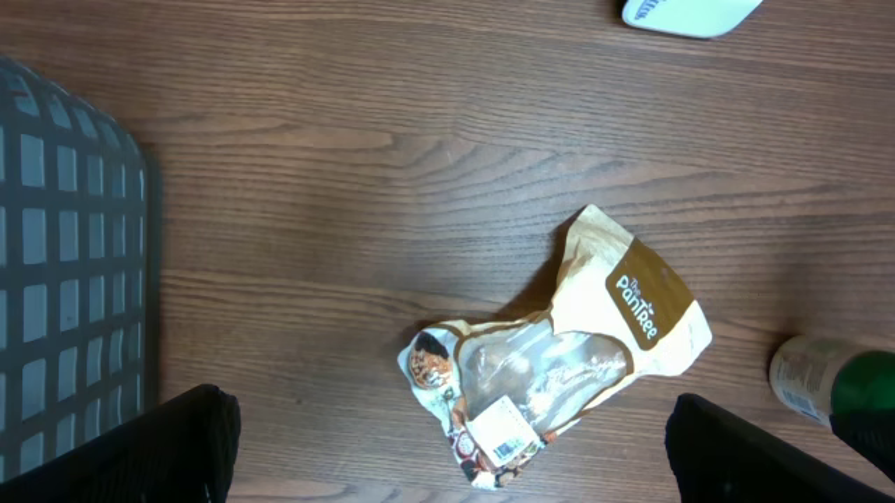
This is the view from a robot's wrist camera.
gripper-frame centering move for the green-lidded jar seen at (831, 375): Right: 27.2 cm, then down: 14.7 cm
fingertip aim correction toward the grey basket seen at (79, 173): Left: 19.6 cm, then up: 0.5 cm
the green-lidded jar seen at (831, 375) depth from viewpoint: 32.0 cm
